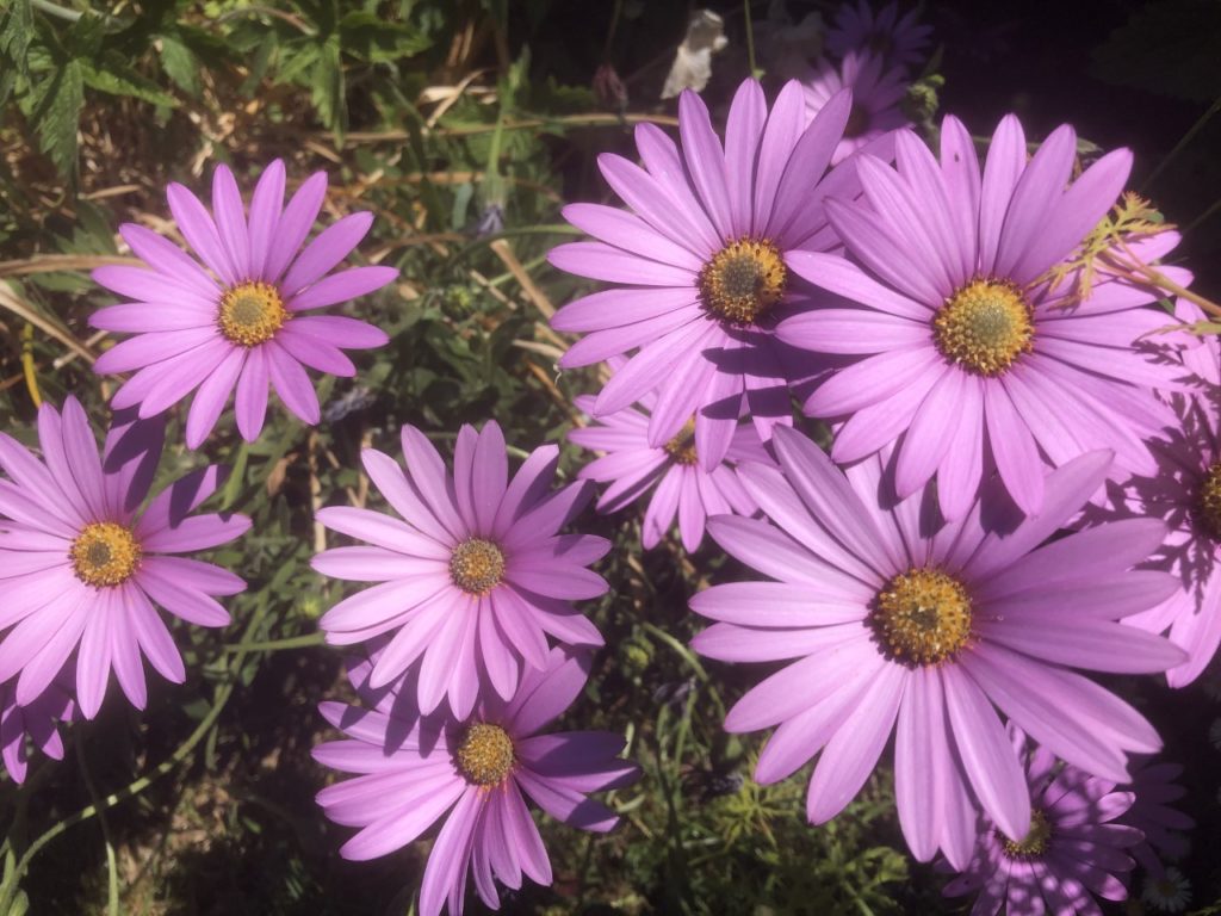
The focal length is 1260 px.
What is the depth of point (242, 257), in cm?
20.8
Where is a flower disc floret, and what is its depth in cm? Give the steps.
Location: (984, 326)
Endpoints: (937, 348), (1029, 305)
Size in pixels = sqrt((1029 - 937)**2 + (348 - 305)**2) = 102 px
True size ~ 1.4 cm
Distance from the camera = focal length * true size / size in pixels = 1260 * 1.4 / 102 = 17.3 cm
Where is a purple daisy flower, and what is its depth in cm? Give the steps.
Location: (929, 638)
Endpoints: (699, 594), (1175, 663)
Size in pixels = sqrt((1175 - 699)**2 + (663 - 594)**2) = 481 px
True size ~ 6.5 cm
Distance from the camera = focal length * true size / size in pixels = 1260 * 6.5 / 481 = 17.0 cm
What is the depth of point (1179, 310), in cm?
17.4
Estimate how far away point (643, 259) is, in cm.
18.8
